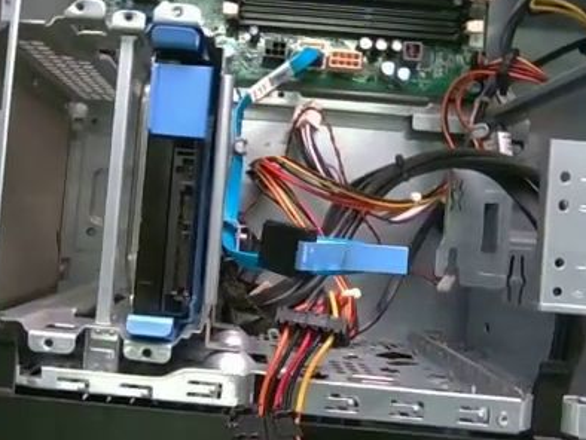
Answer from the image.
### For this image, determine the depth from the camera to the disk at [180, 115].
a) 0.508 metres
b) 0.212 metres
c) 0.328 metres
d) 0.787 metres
b

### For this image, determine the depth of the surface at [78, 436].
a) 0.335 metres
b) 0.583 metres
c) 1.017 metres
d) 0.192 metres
d

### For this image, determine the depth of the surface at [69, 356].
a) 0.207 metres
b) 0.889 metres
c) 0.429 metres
a

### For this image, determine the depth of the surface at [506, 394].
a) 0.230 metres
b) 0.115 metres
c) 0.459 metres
a

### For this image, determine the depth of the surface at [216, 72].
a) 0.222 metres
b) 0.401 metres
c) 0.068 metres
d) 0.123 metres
a

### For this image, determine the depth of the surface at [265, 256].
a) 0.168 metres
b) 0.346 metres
a

